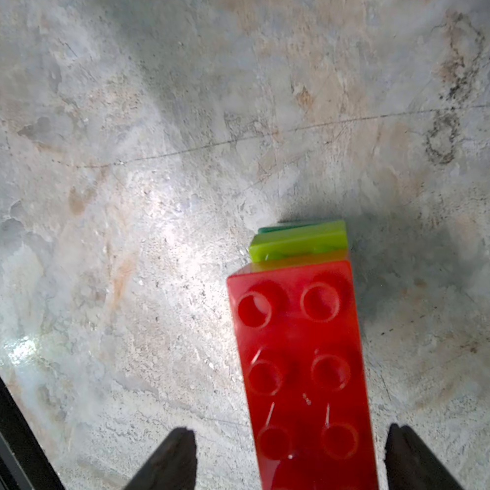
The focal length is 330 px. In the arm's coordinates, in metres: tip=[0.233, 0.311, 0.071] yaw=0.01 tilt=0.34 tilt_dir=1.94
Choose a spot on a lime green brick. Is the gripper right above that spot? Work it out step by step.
Lime green brick: pixel (323, 238)
Spot straight below the gripper: (287, 424)
Error right in the picture ≈ 0.011 m
Error up in the picture ≈ 0.054 m
Picture right, in the arm's axes = (cos(yaw), sin(yaw)) = (cos(0.01), sin(0.01)) = (1.000, 0.010)
Picture up, in the arm's axes = (-sin(yaw), cos(yaw)) = (-0.010, 1.000)
Move = error right · picture right + error up · picture up = 0.011 · (1.000, 0.010) + 0.054 · (-0.010, 1.000) = (0.010, 0.054) m
Target = tip + move = (0.233, 0.311) + (0.010, 0.054) = (0.243, 0.365) m
Length of the move = √(0.010² + 0.054²) = 0.055 m
Lined up (within 0.02 m)? 0.055 ≥ 0.02, so no
